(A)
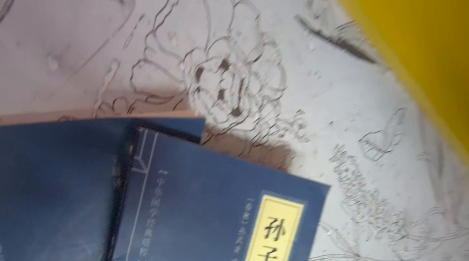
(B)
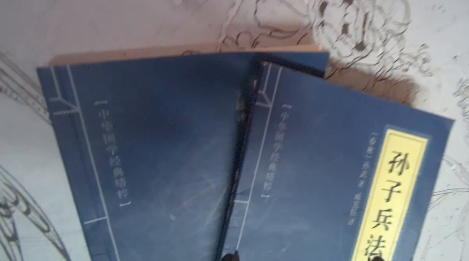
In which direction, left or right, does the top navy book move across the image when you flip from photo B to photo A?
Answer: left
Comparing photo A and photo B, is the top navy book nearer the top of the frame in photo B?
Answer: yes
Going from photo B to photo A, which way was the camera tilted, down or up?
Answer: up
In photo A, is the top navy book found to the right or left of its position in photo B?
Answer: left
